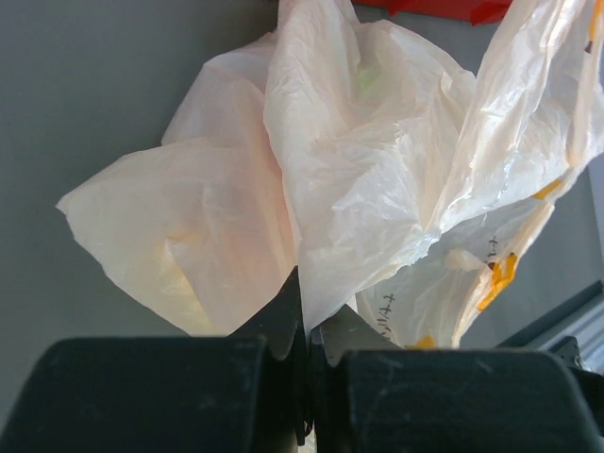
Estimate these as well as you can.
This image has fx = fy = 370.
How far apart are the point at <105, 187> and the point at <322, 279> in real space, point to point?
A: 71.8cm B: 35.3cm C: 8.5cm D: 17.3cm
D
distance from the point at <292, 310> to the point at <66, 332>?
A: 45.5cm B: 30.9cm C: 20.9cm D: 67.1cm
C
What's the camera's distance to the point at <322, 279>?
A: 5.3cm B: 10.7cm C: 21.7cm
B
